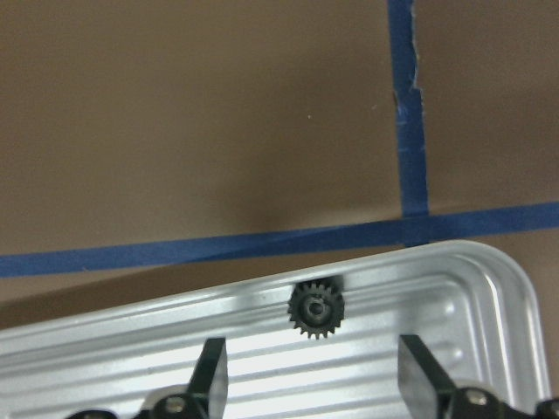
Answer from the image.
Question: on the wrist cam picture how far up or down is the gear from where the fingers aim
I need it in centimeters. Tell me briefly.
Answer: Move 2.1 centimetres up.

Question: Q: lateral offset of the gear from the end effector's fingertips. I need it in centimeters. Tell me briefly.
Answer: Close to 0.2 centimetres to the right.

